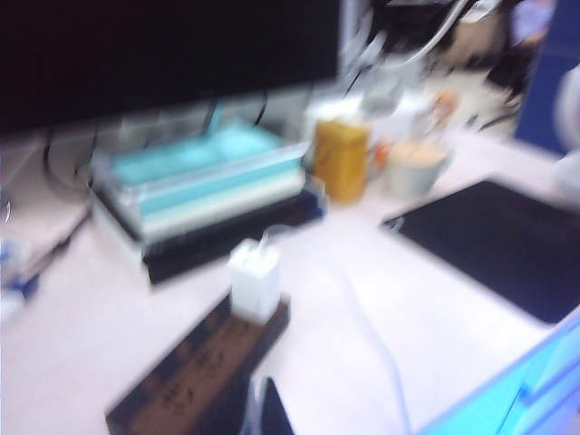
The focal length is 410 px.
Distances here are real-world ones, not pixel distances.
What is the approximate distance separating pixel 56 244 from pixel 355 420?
449mm

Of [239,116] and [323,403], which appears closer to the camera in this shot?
[323,403]

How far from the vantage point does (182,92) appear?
0.53 metres

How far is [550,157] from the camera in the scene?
2.908 ft

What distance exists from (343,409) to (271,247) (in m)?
0.26

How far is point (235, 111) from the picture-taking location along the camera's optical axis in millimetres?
770

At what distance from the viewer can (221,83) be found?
0.56 m

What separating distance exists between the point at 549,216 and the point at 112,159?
2.239 ft

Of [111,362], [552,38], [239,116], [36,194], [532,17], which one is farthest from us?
[532,17]

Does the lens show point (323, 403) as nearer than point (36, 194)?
Yes

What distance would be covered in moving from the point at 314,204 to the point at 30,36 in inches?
15.81

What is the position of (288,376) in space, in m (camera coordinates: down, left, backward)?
(0.154, 0.009, -0.402)

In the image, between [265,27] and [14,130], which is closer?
[14,130]

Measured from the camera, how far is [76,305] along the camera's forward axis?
47.4 centimetres

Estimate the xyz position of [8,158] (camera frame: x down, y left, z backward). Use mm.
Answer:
(-89, 424, -605)

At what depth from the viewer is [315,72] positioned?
2.148ft

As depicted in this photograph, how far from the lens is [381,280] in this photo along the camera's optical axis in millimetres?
531

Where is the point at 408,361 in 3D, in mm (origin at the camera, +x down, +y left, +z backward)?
(146, -113, -423)

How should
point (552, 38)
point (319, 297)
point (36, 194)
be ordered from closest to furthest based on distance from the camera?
point (319, 297) → point (36, 194) → point (552, 38)

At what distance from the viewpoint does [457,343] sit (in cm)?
44.6

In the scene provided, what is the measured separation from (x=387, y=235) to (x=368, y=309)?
0.546 ft

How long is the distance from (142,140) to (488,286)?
55.0cm

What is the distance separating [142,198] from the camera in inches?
19.60
